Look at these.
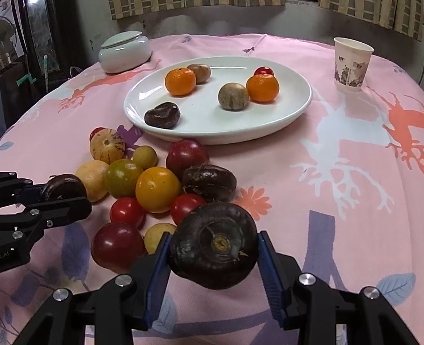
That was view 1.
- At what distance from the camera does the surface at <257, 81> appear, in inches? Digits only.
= 10.8
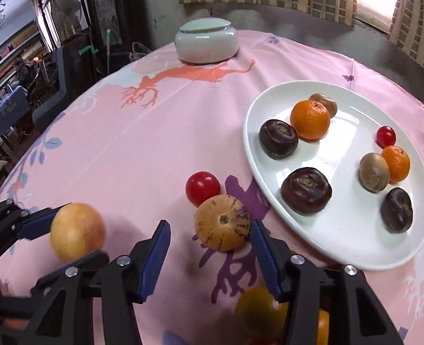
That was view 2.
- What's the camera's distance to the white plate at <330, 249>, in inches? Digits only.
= 3.9
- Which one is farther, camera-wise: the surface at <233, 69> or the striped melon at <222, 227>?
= surface at <233, 69>
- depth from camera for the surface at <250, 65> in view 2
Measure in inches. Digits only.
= 12.2
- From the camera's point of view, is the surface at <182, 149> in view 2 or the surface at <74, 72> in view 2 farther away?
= surface at <74, 72> in view 2
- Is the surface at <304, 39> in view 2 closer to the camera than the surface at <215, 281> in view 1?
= no
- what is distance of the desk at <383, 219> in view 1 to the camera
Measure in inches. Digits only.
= 6.0
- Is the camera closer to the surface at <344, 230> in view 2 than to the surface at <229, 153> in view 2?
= yes
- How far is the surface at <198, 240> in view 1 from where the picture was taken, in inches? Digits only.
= 4.1
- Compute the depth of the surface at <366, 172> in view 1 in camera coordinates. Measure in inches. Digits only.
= 7.4
